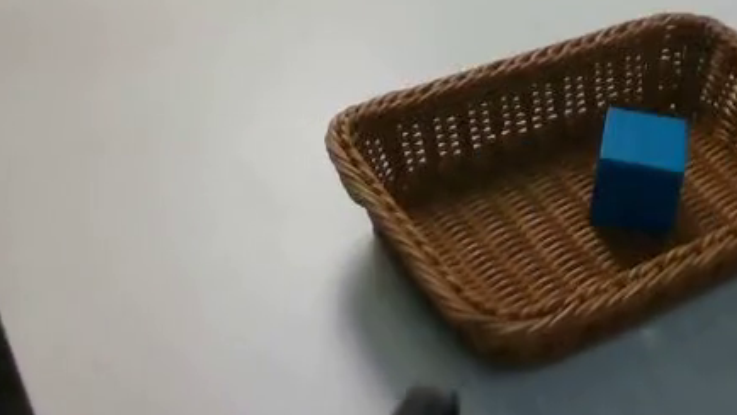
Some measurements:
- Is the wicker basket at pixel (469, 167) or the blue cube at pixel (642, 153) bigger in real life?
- the wicker basket
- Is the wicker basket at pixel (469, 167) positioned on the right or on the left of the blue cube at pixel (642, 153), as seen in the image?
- left
